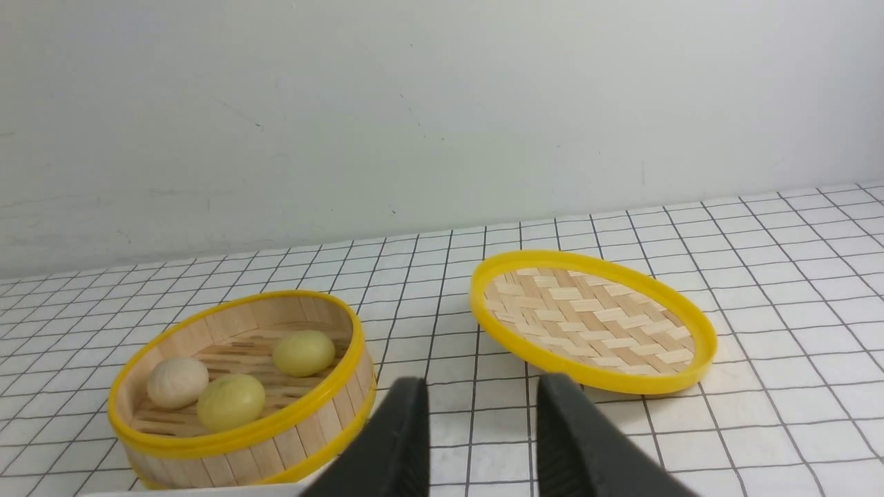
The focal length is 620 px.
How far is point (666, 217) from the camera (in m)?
0.78
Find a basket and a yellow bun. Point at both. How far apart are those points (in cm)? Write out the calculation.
Basket: pixel (271, 451), depth ≈ 49.0 cm
Yellow bun: pixel (231, 399), depth ≈ 51.1 cm
Difference across the image ≈ 5.3 cm
Depth difference = 51.1 - 49.0 = 2.1 cm
Distance = √(difference across the image² + depth difference²) = √(5.3² + 2.1²) = 5.7 cm
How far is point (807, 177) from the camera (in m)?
0.79
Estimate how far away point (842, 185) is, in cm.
77.4
